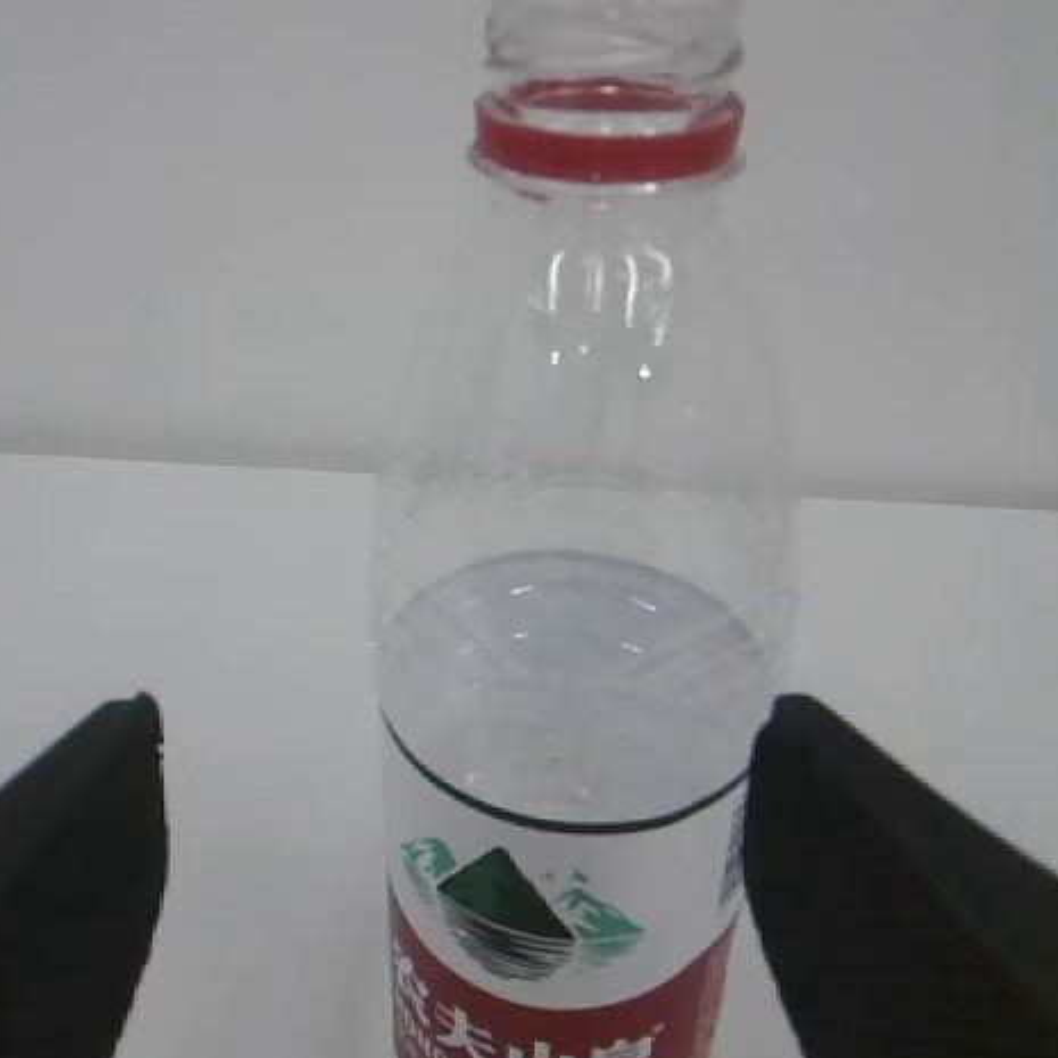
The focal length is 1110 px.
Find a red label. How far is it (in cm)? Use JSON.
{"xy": [558, 1036], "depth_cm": 17.4}
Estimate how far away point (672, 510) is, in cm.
43.5
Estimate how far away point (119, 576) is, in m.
0.40
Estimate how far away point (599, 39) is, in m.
0.37
